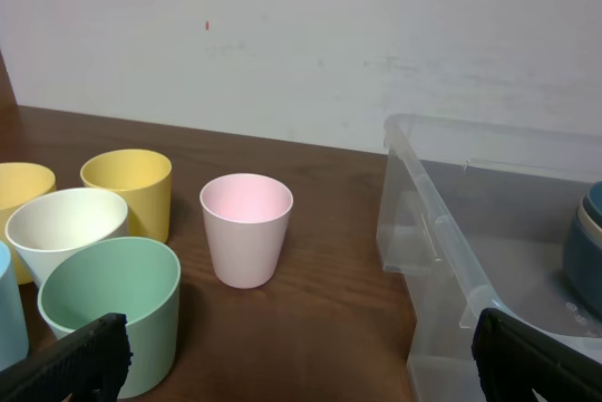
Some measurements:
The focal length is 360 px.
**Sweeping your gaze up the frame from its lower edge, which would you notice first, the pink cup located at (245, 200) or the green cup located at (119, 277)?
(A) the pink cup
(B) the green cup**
B

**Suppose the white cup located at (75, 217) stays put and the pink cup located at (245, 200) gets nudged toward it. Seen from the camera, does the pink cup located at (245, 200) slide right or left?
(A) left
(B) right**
A

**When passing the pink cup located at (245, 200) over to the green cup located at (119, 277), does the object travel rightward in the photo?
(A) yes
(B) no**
B

